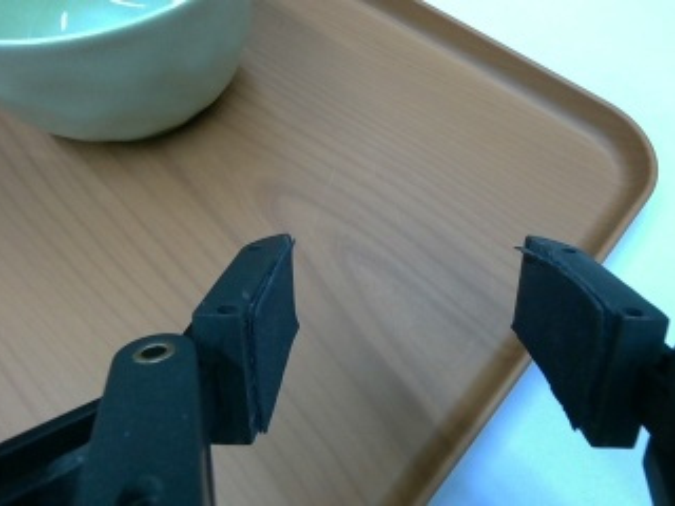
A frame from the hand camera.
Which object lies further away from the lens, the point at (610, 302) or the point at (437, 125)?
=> point at (437, 125)
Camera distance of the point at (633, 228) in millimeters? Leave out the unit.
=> 167
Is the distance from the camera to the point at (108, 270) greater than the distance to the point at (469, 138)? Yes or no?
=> No.
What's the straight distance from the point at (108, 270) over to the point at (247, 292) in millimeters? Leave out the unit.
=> 105
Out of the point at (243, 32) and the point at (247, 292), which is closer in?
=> point at (247, 292)
